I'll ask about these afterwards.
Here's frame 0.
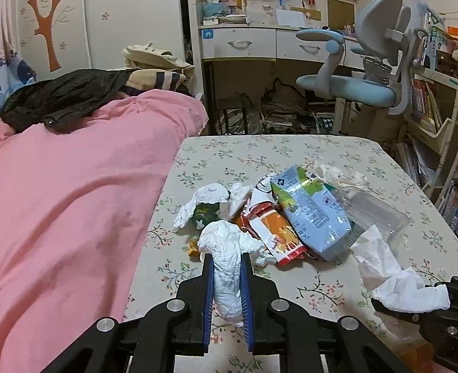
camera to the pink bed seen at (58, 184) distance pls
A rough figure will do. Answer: It's about 11 inches away.
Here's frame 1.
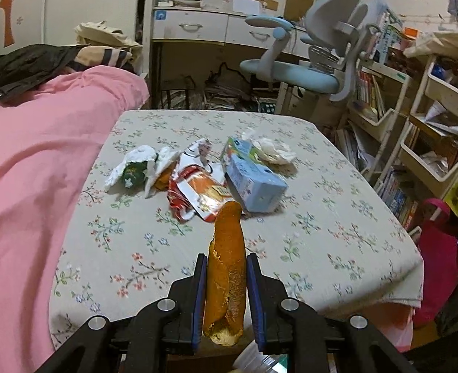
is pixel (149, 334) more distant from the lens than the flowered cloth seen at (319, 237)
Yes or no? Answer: No
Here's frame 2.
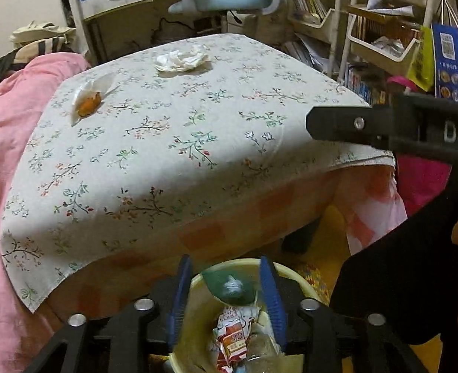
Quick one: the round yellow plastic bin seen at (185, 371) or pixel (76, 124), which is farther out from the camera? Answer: My answer is pixel (76, 124).
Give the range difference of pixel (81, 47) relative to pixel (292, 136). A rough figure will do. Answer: I'd say 26 inches.
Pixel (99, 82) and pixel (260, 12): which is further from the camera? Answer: Pixel (260, 12) is further.
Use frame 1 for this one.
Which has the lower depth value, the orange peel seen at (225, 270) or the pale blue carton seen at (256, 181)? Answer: The orange peel is nearer the lens.
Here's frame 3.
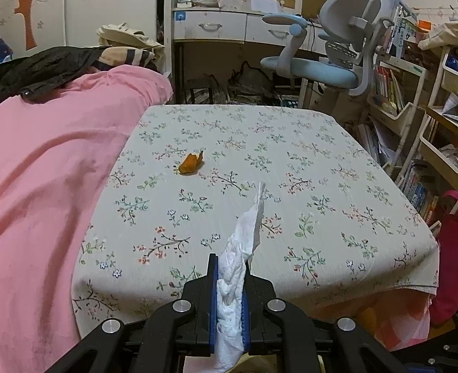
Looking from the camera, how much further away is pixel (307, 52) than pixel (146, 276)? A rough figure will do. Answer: I'd say 42 inches.
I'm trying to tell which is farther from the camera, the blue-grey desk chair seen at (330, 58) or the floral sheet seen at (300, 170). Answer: Probably the blue-grey desk chair.
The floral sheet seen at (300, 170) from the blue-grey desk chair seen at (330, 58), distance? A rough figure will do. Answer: About 26 inches apart.
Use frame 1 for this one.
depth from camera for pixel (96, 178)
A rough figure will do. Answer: 12 inches from the camera.
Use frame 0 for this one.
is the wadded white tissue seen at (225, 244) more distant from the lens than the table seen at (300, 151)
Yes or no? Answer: No
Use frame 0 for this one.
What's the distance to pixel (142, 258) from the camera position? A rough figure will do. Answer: About 10 inches.
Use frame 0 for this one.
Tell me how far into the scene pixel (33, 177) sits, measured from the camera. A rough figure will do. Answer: Pixel (33, 177) sits about 12 inches away.
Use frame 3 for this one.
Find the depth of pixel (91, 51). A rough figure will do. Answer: Roughly 26 inches.
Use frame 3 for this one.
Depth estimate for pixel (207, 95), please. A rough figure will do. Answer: I'd estimate 60 inches.
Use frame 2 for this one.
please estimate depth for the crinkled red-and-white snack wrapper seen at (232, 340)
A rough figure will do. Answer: Estimated at 14 inches.
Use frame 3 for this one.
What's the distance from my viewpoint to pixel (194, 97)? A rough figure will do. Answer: 61 inches from the camera.
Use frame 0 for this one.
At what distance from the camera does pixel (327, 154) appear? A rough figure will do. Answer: I'd estimate 19 inches.
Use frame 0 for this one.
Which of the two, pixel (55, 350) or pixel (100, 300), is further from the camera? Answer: Pixel (100, 300) is further away.
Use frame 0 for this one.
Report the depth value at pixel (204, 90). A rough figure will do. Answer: Pixel (204, 90) sits about 47 inches away.
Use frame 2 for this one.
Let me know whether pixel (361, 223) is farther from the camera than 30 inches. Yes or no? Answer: No
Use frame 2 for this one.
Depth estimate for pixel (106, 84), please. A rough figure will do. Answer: Somewhere near 13 inches.
